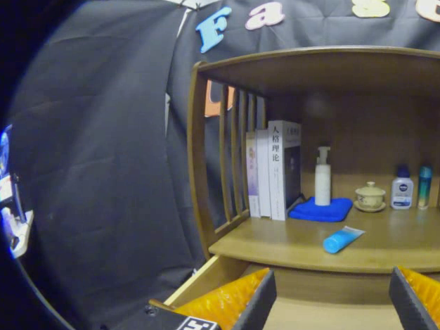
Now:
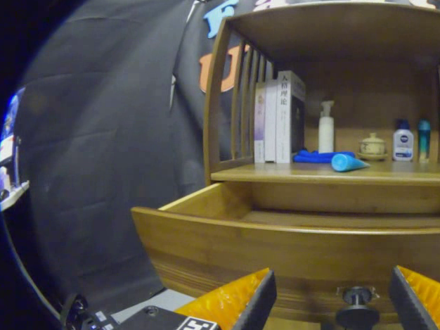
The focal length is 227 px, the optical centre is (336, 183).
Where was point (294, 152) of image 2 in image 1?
[290, 206]
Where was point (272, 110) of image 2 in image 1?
[264, 165]
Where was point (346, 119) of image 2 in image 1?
[345, 161]
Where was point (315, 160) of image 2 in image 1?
[310, 217]
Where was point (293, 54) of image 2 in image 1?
[286, 90]
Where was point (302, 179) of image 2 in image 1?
[295, 265]
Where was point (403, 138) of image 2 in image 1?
[402, 187]
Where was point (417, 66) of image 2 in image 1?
[423, 102]
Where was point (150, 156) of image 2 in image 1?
[149, 181]
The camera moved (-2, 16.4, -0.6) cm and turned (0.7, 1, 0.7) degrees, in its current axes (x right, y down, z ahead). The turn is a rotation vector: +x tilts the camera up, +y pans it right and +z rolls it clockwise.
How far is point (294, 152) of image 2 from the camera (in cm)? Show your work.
Match in image 1: (290, 206)
Lens distortion: too large to triangulate
Estimated depth ≈ 57.0 cm
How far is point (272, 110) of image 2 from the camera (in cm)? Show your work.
Match in image 1: (264, 165)
Lens distortion: too large to triangulate
Estimated depth ≈ 51.0 cm
